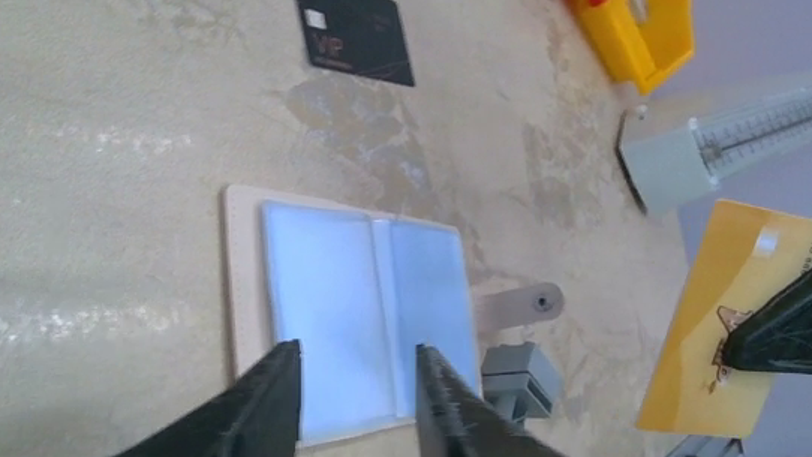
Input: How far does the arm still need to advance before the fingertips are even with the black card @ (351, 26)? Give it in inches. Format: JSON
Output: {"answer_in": 8.5}
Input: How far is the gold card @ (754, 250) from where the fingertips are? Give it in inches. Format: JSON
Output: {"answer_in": 5.7}
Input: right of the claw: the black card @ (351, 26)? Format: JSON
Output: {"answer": false}
